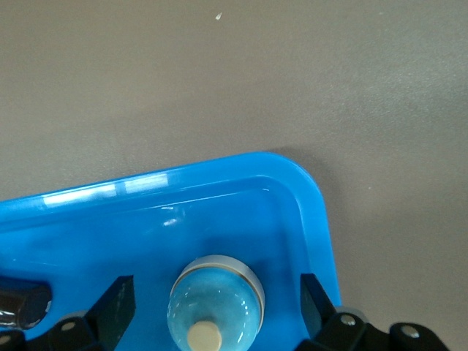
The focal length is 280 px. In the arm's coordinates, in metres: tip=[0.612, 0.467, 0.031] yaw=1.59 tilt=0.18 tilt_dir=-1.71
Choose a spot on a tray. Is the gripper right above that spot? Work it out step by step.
Tray: at (251, 208)
Spot straight below the gripper: (220, 273)
Error right in the image ≈ 0.017 m
Error up in the image ≈ 0.037 m
Image right, in the arm's axes = (cos(yaw), sin(yaw)) = (cos(1.59), sin(1.59)) = (-0.019, 1.000)
Image up, in the arm's axes = (-sin(yaw), cos(yaw)) = (-1.000, -0.019)
Move = error right × image right + error up × image up = 0.017 × (-0.019, 1.000) + 0.037 × (-1.000, -0.019) = (-0.037, 0.016) m
New position = tip + move = (0.612, 0.467) + (-0.037, 0.016) = (0.575, 0.483) m
Length of the move = √((-0.037)² + 0.016²) = 0.040 m
Lined up (within 0.02 m)? 0.040 ≥ 0.02, so no
